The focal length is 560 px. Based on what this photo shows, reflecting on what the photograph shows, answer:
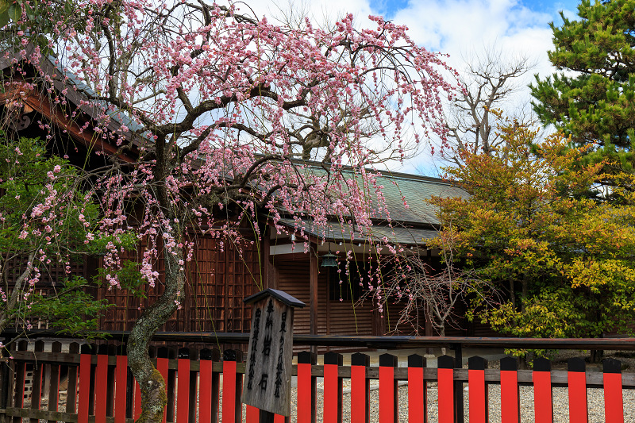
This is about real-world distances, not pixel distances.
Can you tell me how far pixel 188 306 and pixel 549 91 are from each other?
1206 centimetres

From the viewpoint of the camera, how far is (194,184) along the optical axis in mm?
5418

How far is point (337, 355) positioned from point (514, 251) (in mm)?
7765

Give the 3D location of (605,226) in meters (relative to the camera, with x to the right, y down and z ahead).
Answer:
(5.60, 0.29, 10.88)

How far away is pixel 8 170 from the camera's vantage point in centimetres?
504

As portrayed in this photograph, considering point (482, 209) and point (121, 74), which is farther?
point (482, 209)

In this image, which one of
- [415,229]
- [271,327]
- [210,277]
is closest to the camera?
[271,327]

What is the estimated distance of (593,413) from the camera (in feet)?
26.5

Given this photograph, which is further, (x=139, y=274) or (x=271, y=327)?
(x=139, y=274)

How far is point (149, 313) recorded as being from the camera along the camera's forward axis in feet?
14.8

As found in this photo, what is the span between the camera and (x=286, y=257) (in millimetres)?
11773

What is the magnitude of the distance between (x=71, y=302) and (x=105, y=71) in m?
2.07

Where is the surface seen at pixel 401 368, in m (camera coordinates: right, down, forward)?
(0.62, 1.16, 4.14)

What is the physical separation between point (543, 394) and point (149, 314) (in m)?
2.97

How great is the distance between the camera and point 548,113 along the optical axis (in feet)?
54.8

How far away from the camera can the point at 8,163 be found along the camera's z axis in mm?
4773

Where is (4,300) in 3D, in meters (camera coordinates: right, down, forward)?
(-2.74, 0.78, 4.90)

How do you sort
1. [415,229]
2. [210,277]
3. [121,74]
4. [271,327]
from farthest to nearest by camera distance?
[415,229]
[210,277]
[121,74]
[271,327]

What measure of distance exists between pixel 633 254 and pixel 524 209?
7.85 ft

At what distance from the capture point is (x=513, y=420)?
3.81 meters

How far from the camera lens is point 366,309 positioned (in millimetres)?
14062

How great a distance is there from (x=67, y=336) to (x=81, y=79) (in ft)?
13.1

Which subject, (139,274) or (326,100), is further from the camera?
(139,274)
